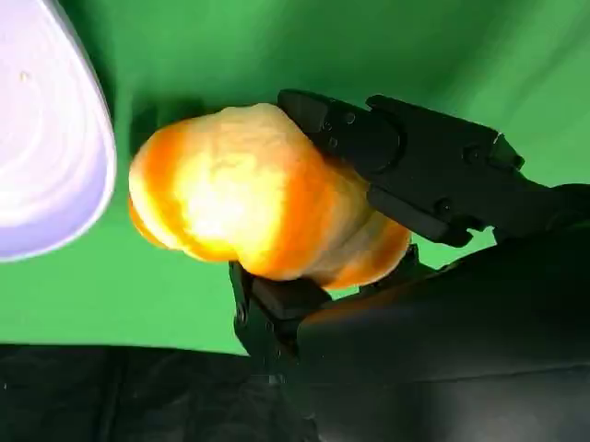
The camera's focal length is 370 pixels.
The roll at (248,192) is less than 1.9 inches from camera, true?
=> no
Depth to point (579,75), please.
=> Maybe 5.9 inches.
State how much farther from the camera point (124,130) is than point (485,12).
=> It's 1.1 inches farther away.
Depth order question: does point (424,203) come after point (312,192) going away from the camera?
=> no
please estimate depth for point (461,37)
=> That's 5.2 inches.
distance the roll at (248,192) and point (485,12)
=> approx 4.1 inches
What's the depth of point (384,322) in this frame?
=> 2.7 inches.
